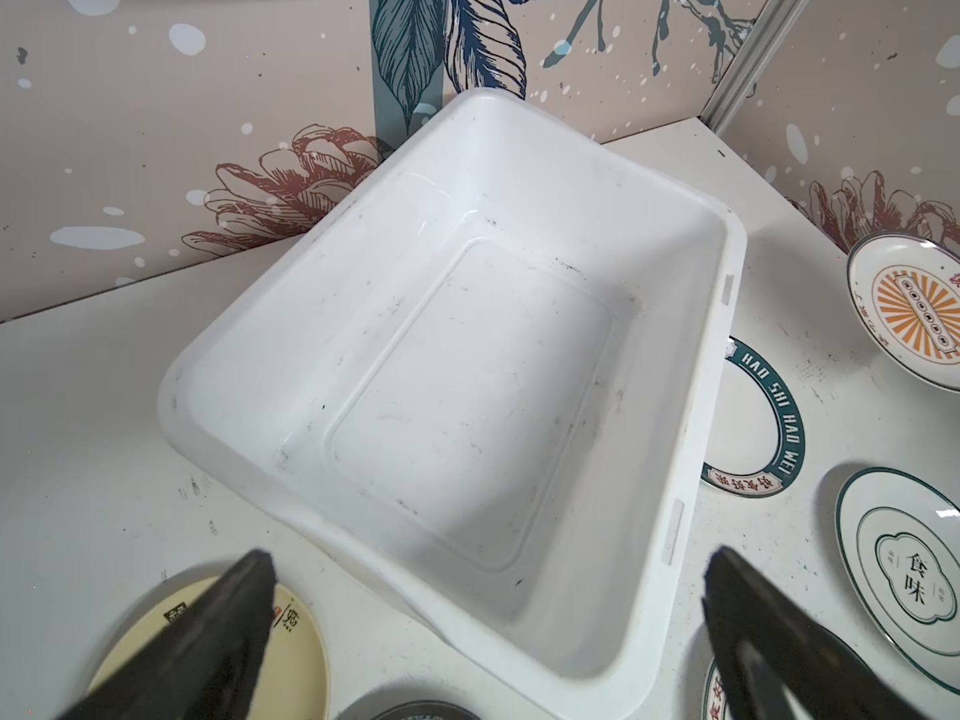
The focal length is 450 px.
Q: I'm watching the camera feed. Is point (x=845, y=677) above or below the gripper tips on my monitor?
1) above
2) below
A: 2) below
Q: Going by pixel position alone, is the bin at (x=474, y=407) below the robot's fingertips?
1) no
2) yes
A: 1) no
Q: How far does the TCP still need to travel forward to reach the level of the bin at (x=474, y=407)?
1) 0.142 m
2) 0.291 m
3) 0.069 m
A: 2) 0.291 m
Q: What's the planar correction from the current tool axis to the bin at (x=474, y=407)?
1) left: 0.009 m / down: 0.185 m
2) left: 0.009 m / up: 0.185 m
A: 1) left: 0.009 m / down: 0.185 m
